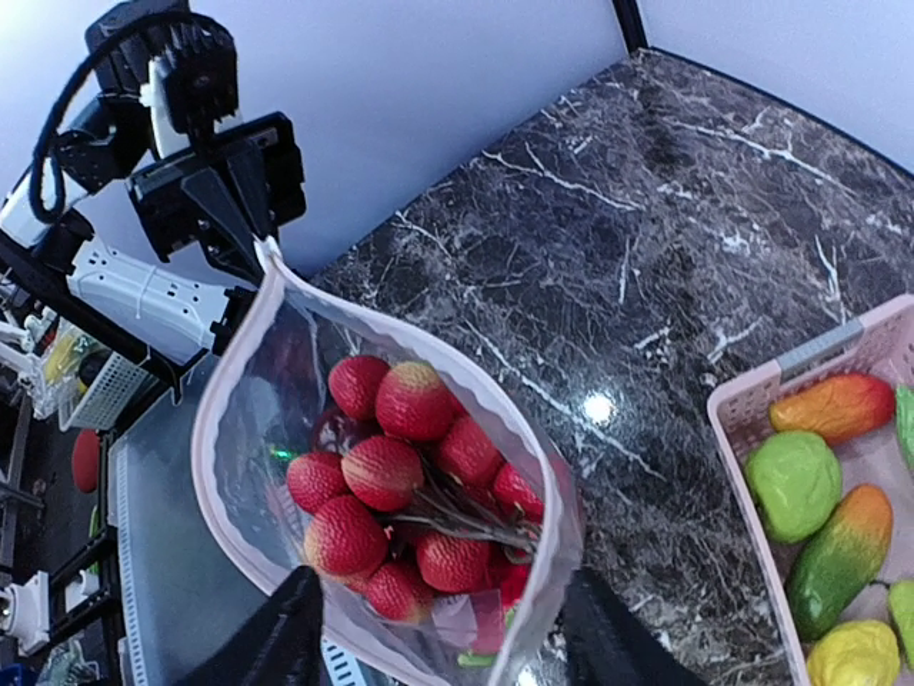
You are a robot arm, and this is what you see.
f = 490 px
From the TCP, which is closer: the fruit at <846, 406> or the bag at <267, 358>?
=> The bag.
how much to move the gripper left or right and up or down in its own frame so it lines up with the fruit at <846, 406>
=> Right by 298 mm, down by 74 mm.
